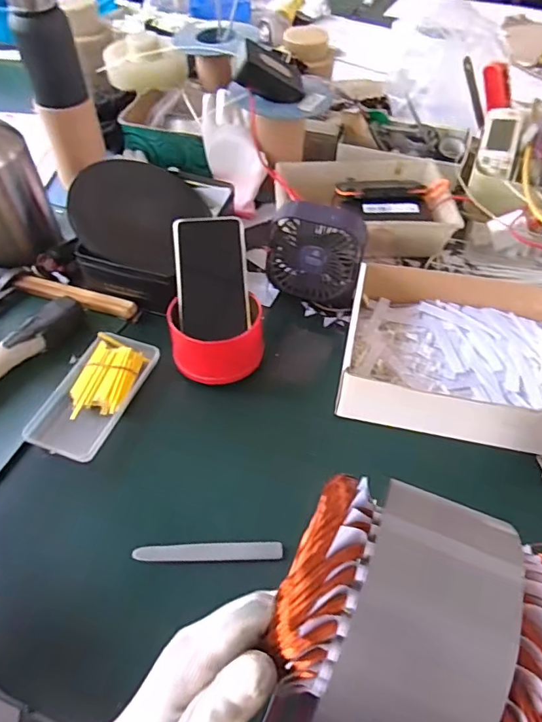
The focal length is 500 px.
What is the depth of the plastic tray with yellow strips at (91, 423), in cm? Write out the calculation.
Edge pixels: (130, 338), (51, 453)
Physical span ≈ 15.1 cm
Apparent span = √((130 − 51)² + (453 − 338)²) = 140 px
Depth = focal length × physical span / apparent span = 500 × 15.1 / 140 = 53.9 cm
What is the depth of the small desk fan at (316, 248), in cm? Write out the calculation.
Edge pixels: (333, 206), (312, 305)
Physical span ≈ 12.6 cm
Apparent span = √((333 − 312)² + (305 − 206)²) = 101 px
Depth = focal length × physical span / apparent span = 500 × 12.6 / 101 = 62.4 cm
